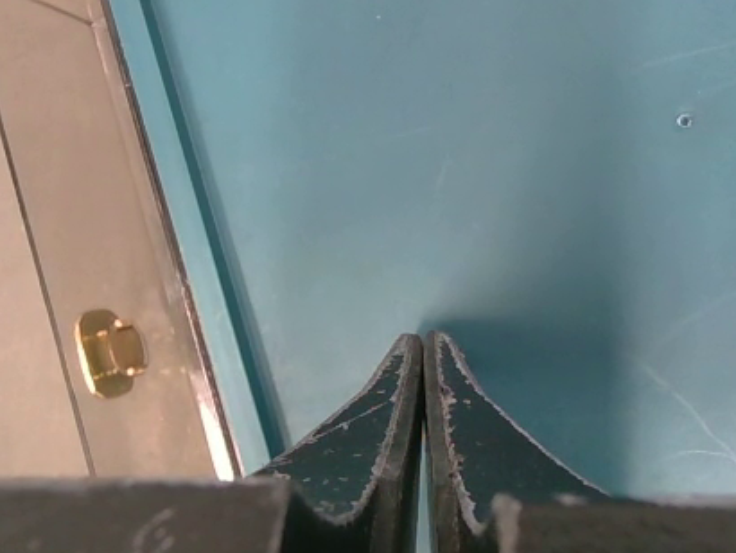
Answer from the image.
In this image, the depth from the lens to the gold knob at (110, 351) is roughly 355 millimetres.
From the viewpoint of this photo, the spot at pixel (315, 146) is 152 millimetres away.
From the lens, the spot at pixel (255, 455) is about 158 millimetres away.
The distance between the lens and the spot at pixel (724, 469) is 124 millimetres.
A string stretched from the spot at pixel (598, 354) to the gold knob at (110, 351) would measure 280 millimetres.
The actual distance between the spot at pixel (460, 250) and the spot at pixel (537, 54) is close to 41 millimetres.
